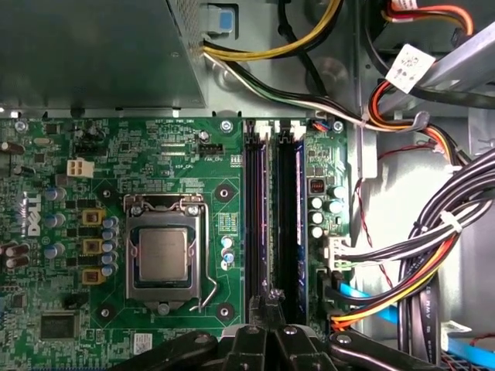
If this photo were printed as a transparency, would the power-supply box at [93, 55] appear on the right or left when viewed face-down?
Right
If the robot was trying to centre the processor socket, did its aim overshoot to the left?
No
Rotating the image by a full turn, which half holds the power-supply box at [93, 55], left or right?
Left
